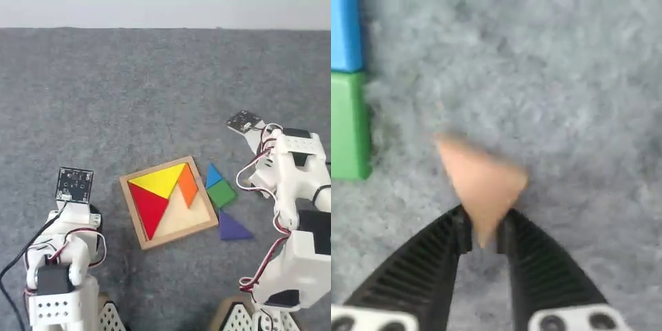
Question: the surface at 532,43 vs the surface at 351,281, which is further away
Answer: The surface at 351,281

Question: Depth reading at the surface at 447,169? I need it in centimetres.
Answer: 10.4 centimetres

Question: Say the depth of the pale pink triangle @ 482,182. I need it in centimetres.
Answer: 10.2 centimetres

Question: If I'm looking through this camera, how far away is the surface at 479,11? I need it in centimetres.
Answer: 8.7 centimetres

Question: Estimate the camera's range to the surface at 454,298. I need it in centimetres.
Answer: 13.4 centimetres

Question: what depth is the surface at 600,22 at
I need it in centimetres.
Answer: 8.8 centimetres

Question: Estimate the distance from the camera to the surface at 370,97. I need it in centimetres.
Answer: 9.8 centimetres

